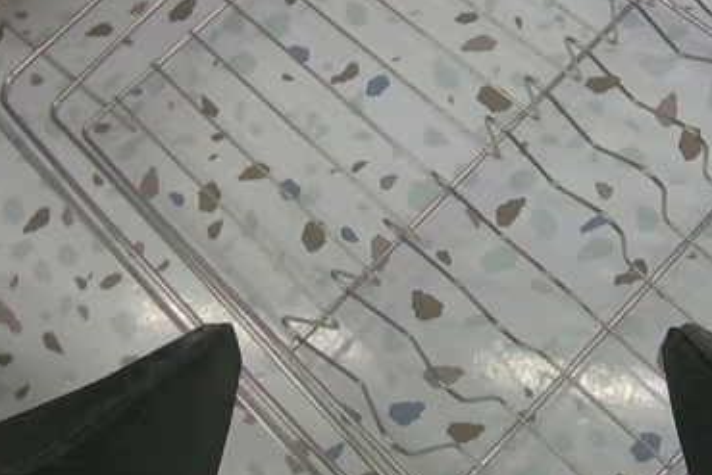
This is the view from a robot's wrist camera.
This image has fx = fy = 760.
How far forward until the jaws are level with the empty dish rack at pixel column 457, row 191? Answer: 216 mm
